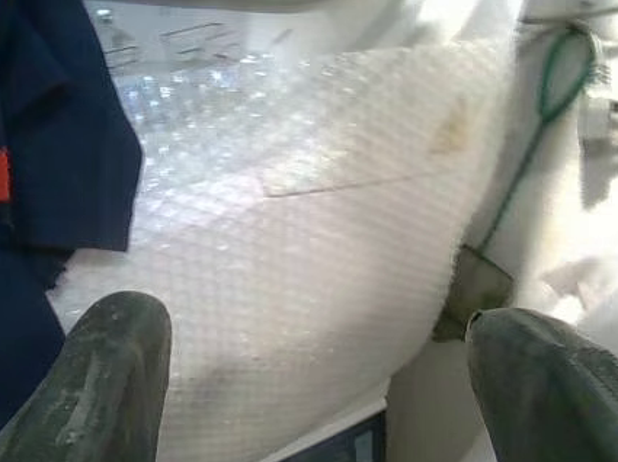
Taking pixel (x=218, y=144) as the reference, how far behind it is pixel (x=394, y=44) in depth? Use a full sentence. The depth of pixel (x=394, y=44) minus the depth of pixel (x=218, y=144) comes out to 65 millimetres.
Estimate the camera's range to pixel (x=342, y=241). Use a full sentence. The estimated depth of pixel (x=342, y=241) from the camera is 361 millimetres.
Are the camera and pixel (x=19, y=55) less than 300 millimetres apart? yes
Does pixel (x=410, y=243) fall at a range of less than 200 millimetres from the camera? no
Give me the depth of pixel (x=239, y=401). Use a full sentence. From where the picture was taken, pixel (x=239, y=401) is about 352 millimetres away.
Can you estimate how far pixel (x=342, y=241) is from pixel (x=19, y=55)? Use a full sentence. A string stretched from pixel (x=19, y=55) to pixel (x=342, y=241) would measure 214 millimetres.
